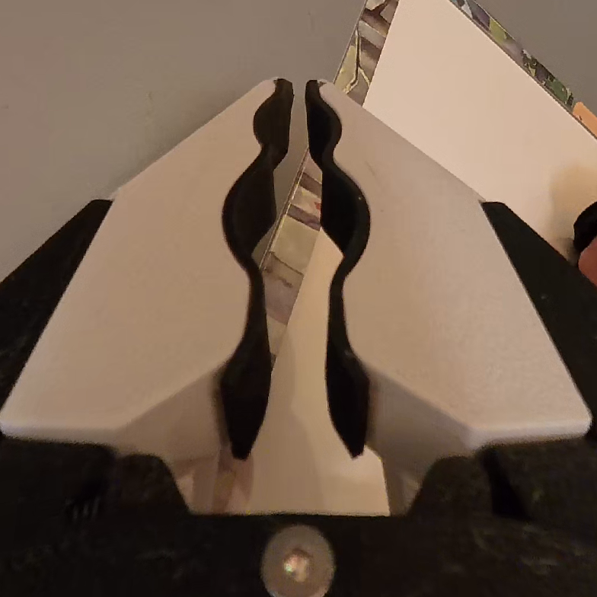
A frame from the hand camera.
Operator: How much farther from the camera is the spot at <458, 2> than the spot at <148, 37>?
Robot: Along the optical axis, the spot at <458, 2> lies beyond the spot at <148, 37> by 0.097 metres.
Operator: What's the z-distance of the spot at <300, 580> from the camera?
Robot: From the lens, the spot at <300, 580> is about 0.061 metres away.
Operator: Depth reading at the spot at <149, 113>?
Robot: The camera depth at the spot at <149, 113> is 0.157 metres.
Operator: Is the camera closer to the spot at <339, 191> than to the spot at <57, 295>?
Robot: No
